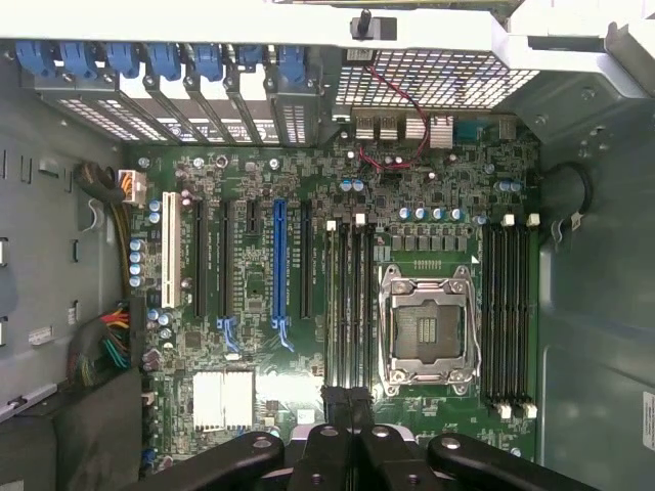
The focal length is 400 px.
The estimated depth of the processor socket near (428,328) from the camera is 32.2 cm.
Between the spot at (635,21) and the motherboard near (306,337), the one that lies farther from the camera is the motherboard near (306,337).
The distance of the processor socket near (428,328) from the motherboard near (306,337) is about 9.8 cm.
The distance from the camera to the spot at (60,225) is 24.1 cm.
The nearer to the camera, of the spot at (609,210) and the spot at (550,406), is the spot at (609,210).
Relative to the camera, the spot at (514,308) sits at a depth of 32.5 cm.
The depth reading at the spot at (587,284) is 27.5 cm.
